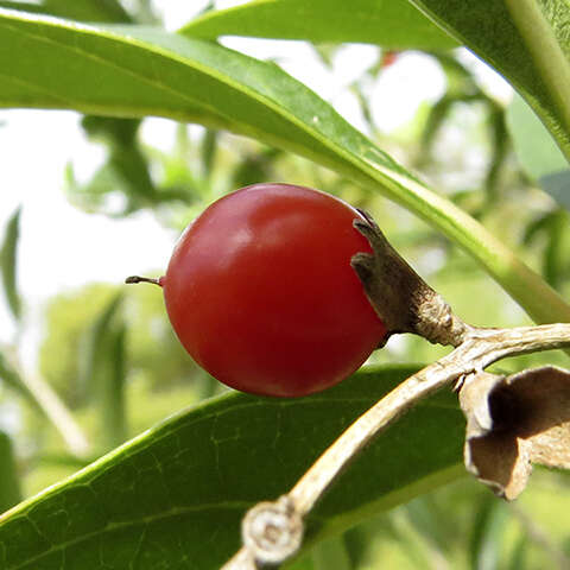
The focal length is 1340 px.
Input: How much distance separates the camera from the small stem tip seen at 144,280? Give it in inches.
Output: 3.6 in.
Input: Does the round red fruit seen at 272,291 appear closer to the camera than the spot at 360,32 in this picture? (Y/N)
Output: Y.
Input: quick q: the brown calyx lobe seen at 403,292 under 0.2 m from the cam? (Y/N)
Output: Y.
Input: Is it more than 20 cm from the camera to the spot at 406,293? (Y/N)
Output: N.
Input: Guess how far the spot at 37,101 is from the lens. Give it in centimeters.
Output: 10.7 cm.
